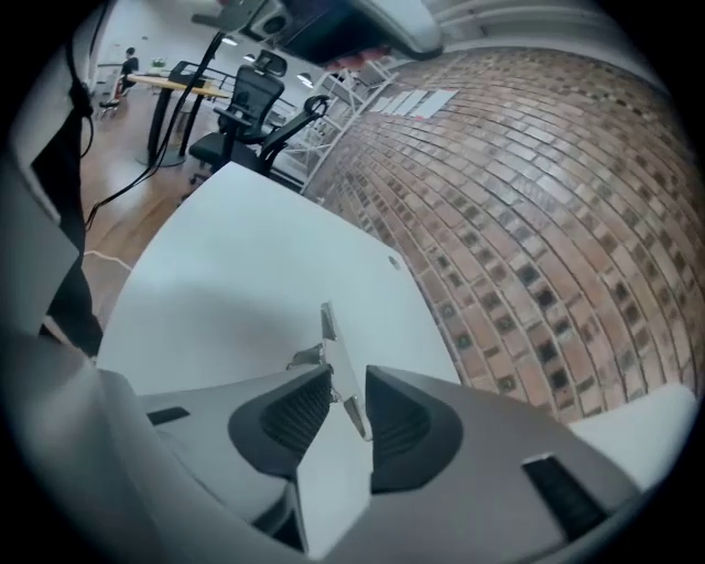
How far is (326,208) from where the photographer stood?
4.237 ft

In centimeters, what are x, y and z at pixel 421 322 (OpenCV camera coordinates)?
(17.7, 11.2, 39.2)

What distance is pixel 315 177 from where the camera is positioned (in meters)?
1.900

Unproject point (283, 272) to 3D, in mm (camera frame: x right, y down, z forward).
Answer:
(-93, -7, 217)

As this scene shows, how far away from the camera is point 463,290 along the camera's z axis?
412 mm

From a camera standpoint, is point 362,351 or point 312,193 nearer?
point 362,351

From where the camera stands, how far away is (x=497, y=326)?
32.0 centimetres

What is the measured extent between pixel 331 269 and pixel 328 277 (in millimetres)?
20

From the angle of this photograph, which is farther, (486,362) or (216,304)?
(486,362)

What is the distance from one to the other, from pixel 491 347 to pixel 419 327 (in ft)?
0.649

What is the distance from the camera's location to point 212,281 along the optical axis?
14.6 cm

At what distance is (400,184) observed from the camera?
713 millimetres

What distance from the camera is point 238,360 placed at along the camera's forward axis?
126 mm

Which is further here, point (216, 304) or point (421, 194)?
point (421, 194)

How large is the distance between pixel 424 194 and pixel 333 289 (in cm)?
58.2

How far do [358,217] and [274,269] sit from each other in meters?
0.783

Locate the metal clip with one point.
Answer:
[334,354]

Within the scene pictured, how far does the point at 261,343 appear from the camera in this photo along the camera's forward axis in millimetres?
149
